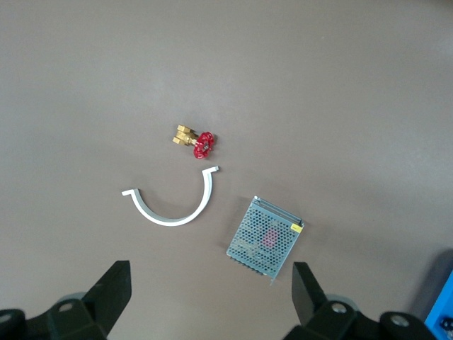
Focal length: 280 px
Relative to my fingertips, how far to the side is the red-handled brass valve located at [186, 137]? Left by 7 centimetres.
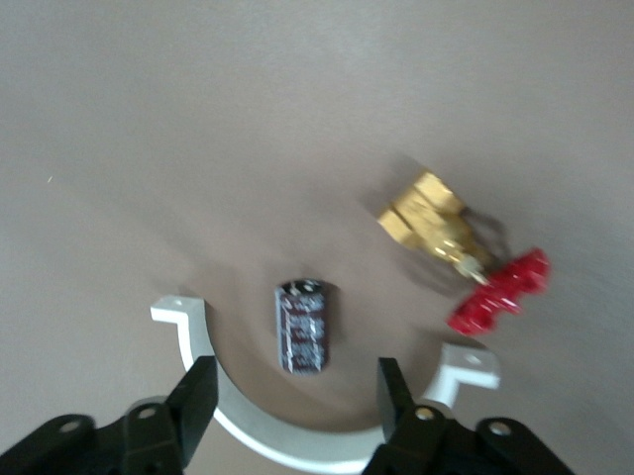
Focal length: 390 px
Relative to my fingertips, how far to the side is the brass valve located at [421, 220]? Right by 6 centimetres.
